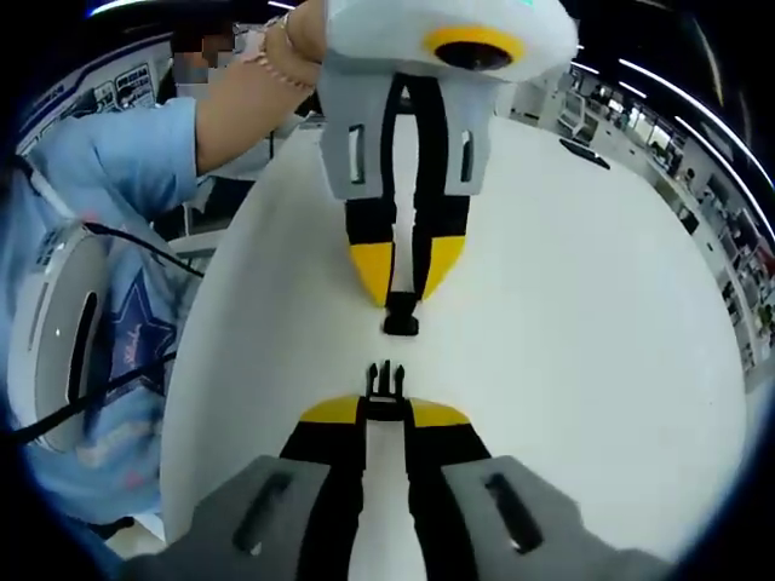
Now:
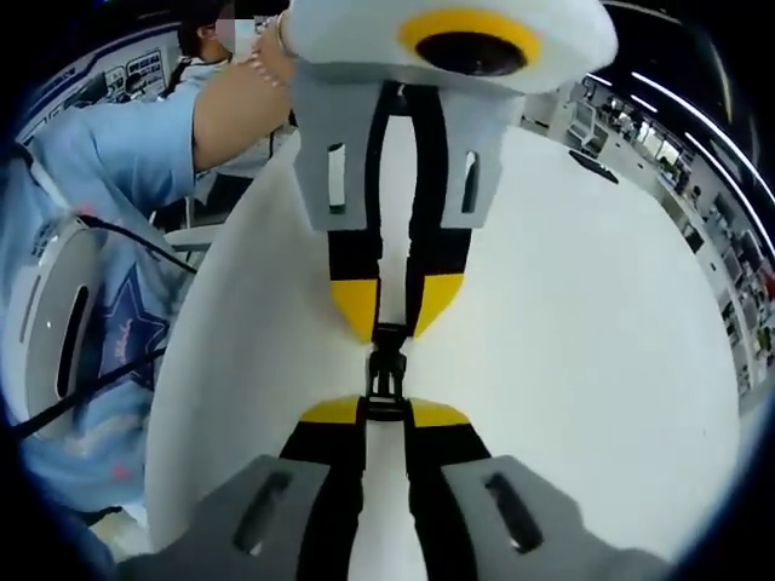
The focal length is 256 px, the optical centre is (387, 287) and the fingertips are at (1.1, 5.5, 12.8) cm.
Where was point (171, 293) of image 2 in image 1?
[177, 298]
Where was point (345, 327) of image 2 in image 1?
[362, 291]
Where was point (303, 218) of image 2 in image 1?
[324, 190]
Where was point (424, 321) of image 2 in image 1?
[432, 282]
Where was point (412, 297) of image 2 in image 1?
[419, 262]
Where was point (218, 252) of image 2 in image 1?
[233, 239]
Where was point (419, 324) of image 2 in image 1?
[428, 286]
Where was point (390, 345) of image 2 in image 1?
[403, 309]
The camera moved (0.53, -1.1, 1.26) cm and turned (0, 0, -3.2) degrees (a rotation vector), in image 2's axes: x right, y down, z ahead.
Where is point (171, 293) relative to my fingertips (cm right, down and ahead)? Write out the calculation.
In image 1: (177, 298)
Lens distortion: too large to triangulate
Estimated depth ≈ 20.6 cm
Right of the camera ≈ -23.9 cm
Down from the camera ≈ 0.6 cm
From the fingertips = (right, down, depth) - fingertips = (-23.9, 0.6, 20.6) - (1.1, 5.5, 12.8) = (-25.0, -4.9, 7.8) cm
Between the fingers? no
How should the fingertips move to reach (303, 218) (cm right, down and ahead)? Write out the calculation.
In image 1: (324, 190)
Lens distortion: too large to triangulate
Estimated depth ≈ 20.6 cm
Right of the camera ≈ -7.3 cm
Down from the camera ≈ -6.0 cm
From the fingertips = (right, down, depth) - fingertips = (-7.3, -6.0, 20.6) - (1.1, 5.5, 12.8) = (-8.4, -11.5, 7.8) cm
Between the fingers? no
